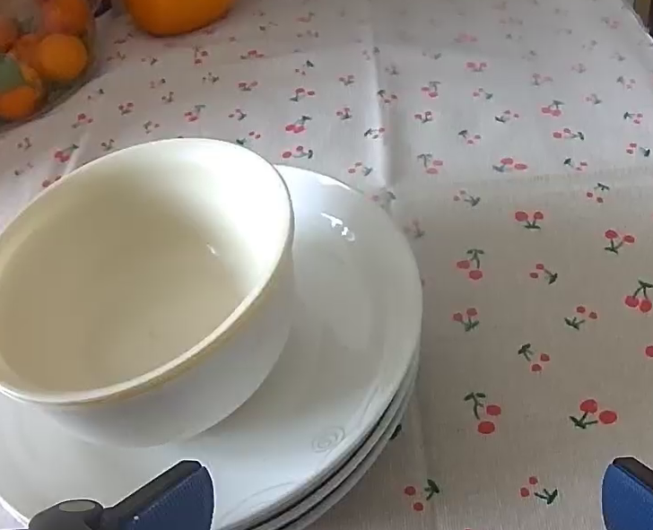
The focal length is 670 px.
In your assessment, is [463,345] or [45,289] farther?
[463,345]

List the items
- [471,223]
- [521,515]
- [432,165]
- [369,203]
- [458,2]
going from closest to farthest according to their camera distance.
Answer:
[521,515], [369,203], [471,223], [432,165], [458,2]

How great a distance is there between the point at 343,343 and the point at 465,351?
67 millimetres

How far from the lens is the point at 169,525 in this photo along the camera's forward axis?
10.6 centimetres

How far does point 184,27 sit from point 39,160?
0.173 metres

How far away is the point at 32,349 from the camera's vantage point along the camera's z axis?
21.6cm

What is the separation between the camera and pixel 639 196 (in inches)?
12.45

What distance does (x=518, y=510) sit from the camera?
0.702 feet

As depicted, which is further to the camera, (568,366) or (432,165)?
(432,165)

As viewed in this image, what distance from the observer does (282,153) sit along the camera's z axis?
0.384 m

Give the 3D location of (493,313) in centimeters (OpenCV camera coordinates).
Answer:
(7.1, 2.0, 27.9)

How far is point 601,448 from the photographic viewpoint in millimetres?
226

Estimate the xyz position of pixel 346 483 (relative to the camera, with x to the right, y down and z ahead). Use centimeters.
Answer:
(0.5, 6.7, 19.7)

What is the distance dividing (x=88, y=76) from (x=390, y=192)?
0.285 metres

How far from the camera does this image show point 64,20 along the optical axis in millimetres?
466

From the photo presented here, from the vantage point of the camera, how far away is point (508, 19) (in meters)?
0.482

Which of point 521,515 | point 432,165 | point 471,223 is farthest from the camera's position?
point 432,165

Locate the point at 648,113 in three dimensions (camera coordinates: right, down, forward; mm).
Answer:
(192, -95, 367)

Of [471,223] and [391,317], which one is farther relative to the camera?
[471,223]

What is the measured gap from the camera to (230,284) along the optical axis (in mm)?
241

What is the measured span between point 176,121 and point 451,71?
0.184m

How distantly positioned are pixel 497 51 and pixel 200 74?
8.32 inches

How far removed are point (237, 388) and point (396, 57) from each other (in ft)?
1.044
